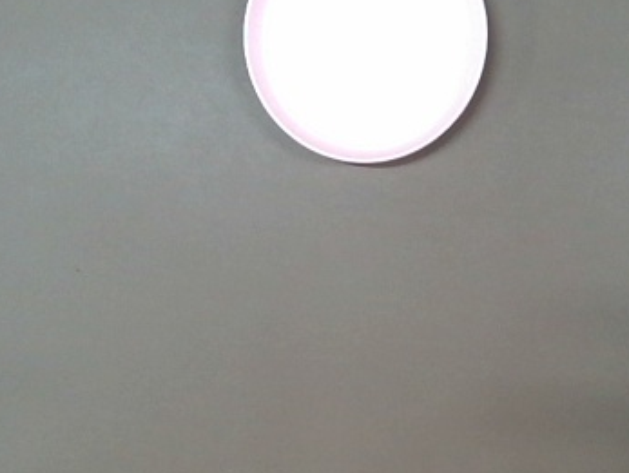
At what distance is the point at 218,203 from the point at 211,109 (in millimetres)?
81

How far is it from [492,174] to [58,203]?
0.390m

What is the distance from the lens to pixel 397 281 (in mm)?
624

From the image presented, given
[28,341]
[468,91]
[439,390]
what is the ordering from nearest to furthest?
[468,91]
[439,390]
[28,341]

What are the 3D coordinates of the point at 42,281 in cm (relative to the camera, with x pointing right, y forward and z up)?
(-25.0, 68.3, -4.4)

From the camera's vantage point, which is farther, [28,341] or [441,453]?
[28,341]

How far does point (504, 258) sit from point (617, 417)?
7.08 inches

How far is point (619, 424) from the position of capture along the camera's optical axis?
1.960ft

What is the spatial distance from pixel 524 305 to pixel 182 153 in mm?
332

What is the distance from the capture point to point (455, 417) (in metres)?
0.624

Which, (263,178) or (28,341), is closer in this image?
(263,178)

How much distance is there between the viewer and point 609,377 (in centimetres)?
59.6

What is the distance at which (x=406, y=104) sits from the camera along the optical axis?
0.605 meters

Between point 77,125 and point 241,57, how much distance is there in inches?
6.35

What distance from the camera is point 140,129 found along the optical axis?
0.655 meters

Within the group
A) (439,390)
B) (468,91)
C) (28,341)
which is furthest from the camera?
(28,341)

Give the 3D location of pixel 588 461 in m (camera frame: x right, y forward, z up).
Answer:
(0.251, 0.605, -0.206)

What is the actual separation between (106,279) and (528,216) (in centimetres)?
38.7

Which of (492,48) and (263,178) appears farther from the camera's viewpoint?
(263,178)

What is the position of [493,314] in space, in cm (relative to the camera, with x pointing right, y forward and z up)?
(16.0, 61.1, -6.9)

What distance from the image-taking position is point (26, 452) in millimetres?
701

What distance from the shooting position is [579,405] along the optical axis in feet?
1.977

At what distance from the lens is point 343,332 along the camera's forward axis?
636 millimetres
